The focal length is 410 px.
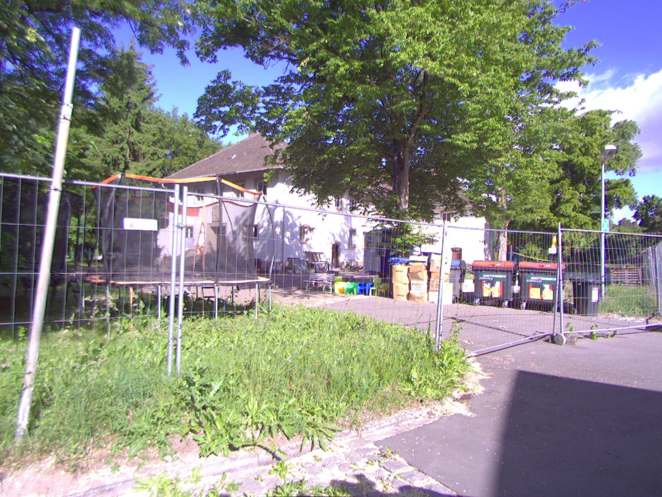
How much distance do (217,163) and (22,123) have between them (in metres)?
30.1

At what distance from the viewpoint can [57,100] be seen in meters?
2.81

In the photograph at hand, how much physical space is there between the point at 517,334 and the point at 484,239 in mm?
49921

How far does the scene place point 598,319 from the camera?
32.5ft

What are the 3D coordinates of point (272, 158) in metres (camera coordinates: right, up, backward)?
(-2.16, 3.14, -14.84)

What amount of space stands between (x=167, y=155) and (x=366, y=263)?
26.5m

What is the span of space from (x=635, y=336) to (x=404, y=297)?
6.63 metres

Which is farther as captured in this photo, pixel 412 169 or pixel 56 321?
pixel 412 169

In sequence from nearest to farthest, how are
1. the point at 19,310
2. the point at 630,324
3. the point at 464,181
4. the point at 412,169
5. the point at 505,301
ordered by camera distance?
the point at 19,310
the point at 630,324
the point at 505,301
the point at 464,181
the point at 412,169

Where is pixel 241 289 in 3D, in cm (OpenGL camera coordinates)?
(-361, -161, -1634)

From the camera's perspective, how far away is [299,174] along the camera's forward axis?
16717 millimetres

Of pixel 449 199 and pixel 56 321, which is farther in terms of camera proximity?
pixel 449 199

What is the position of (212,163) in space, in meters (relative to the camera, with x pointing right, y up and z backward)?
(-10.10, 6.97, -34.35)

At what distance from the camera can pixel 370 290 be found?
1567 centimetres

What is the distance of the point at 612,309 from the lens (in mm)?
12386

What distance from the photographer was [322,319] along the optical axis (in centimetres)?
772

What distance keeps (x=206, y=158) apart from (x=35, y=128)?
1321 inches

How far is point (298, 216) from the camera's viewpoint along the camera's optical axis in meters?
32.8

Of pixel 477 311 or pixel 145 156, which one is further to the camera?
pixel 145 156

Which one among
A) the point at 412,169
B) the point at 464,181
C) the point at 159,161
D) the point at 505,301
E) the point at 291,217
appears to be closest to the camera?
the point at 505,301

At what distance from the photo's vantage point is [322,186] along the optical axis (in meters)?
14.9

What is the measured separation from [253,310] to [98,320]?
2648 mm

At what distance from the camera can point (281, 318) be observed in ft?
25.2
